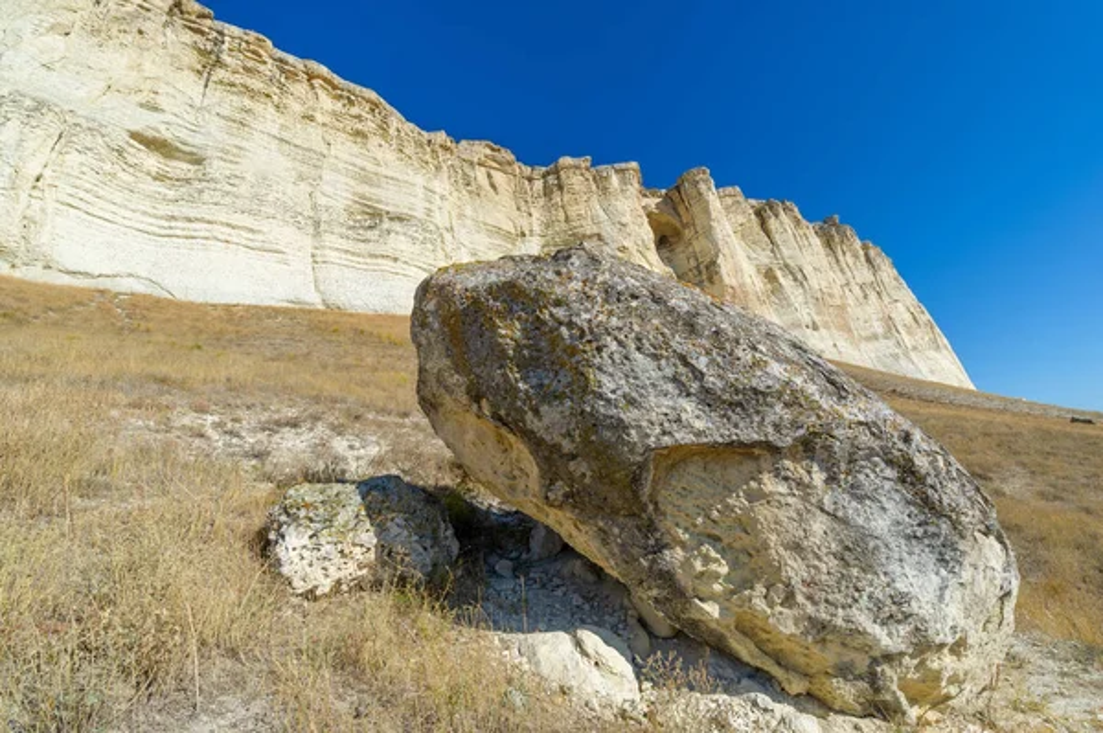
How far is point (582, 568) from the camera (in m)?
3.584
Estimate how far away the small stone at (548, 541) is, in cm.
391.0
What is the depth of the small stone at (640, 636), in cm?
297.9
